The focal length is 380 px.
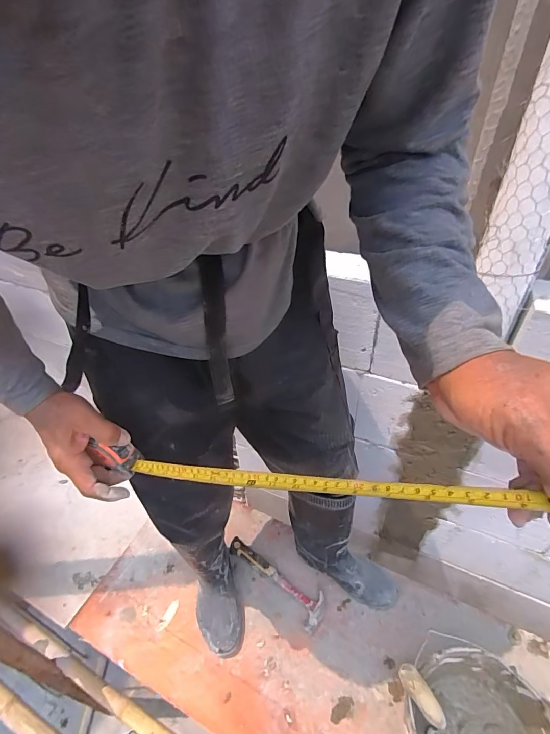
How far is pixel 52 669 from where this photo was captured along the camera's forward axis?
1.574 m

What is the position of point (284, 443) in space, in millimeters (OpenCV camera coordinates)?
(15, 126, 612)

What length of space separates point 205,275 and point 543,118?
44.6 cm

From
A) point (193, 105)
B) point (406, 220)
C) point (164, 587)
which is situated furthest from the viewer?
point (164, 587)

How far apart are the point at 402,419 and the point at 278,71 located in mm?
737

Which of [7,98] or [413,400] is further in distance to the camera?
[413,400]

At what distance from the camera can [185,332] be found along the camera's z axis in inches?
16.92

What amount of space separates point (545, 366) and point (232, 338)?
12.45 inches

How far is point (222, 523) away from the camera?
2.129 ft

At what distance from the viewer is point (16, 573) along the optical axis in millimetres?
986

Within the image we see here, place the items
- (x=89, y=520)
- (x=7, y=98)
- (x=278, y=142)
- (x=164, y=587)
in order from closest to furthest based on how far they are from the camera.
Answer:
(x=7, y=98) < (x=278, y=142) < (x=164, y=587) < (x=89, y=520)

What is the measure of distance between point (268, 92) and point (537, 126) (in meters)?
0.453

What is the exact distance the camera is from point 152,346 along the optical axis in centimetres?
46.5

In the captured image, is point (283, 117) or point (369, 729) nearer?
point (283, 117)

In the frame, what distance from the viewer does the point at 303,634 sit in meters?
0.844

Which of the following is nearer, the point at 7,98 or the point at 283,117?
the point at 7,98

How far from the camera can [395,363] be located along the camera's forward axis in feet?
2.459

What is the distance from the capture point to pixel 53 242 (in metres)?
0.224

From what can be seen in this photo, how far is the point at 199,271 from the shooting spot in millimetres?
386

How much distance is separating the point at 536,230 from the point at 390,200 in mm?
363

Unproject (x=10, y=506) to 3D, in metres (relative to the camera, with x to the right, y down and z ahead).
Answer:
(-0.798, 0.422, 1.117)

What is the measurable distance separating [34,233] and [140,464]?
294 mm

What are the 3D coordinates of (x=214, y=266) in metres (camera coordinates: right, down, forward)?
(-0.061, -0.100, 0.387)
